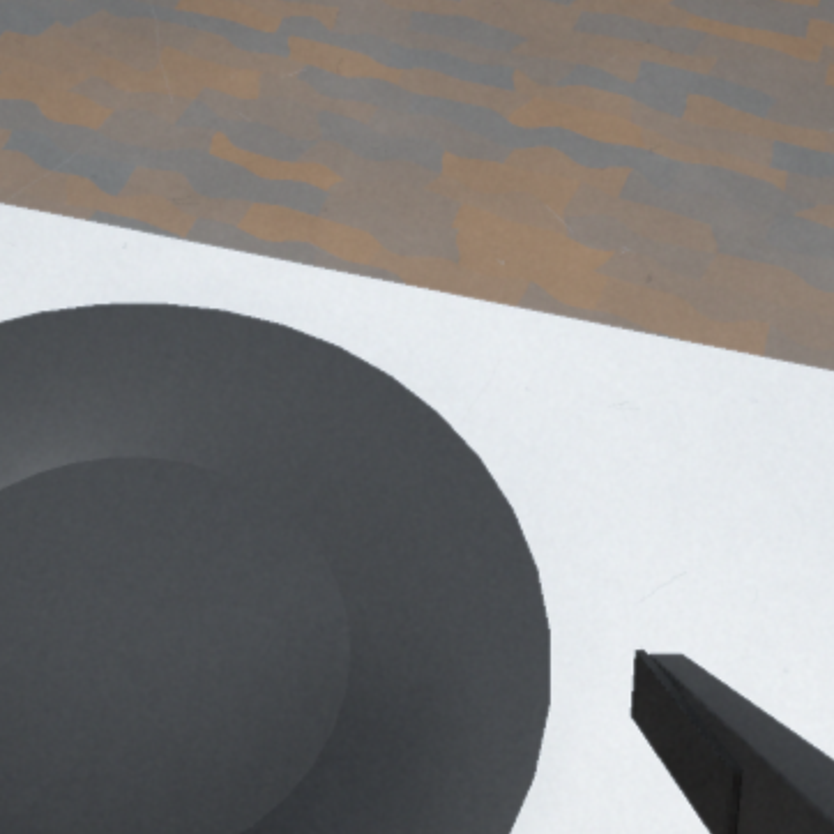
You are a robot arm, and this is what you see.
In this image, is the plate @ (x=116, y=678) less than 0.1 m from the tips of the fingers? Write 1 for yes and 0 for no. Answer: 1
In this image, is the spot at (x=130, y=277) less than 0.4 m from the tips of the fingers? Write 1 for yes and 0 for no. Answer: 1
In this image, is the spot at (x=300, y=291) less than 0.07 m from the tips of the fingers? Write 1 for yes and 0 for no. Answer: 0
In this image, is the spot at (x=33, y=471) less than 0.07 m from the tips of the fingers? Write 1 for yes and 0 for no. Answer: 0
